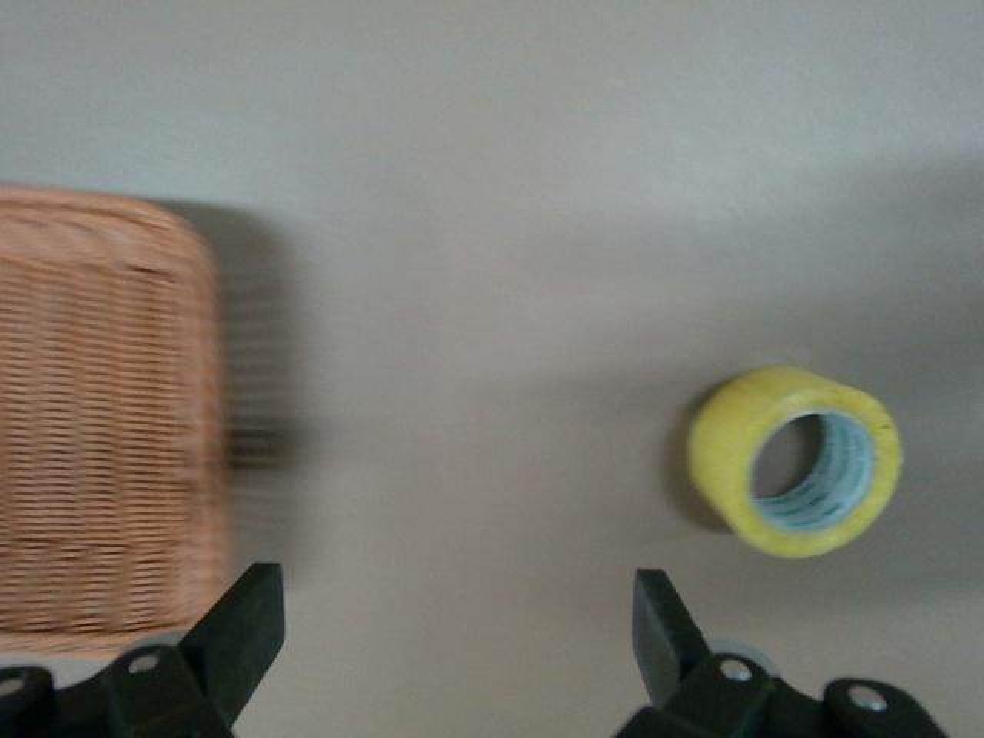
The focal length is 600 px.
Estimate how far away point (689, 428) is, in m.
0.386
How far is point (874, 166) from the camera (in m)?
0.355
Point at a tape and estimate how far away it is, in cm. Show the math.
Position in the image: (849, 485)
Edges: (726, 386), (866, 526)
Size in pixels = √((866 − 726)² + (526 − 386)²) = 198 px
Actual size ≈ 12.2 cm
Depth = focal length × actual size ÷ size in pixels = 600 × 12.2 ÷ 198 = 37.0 cm
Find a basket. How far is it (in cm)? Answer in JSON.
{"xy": [114, 511], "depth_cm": 36.1}
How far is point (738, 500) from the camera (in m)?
0.343
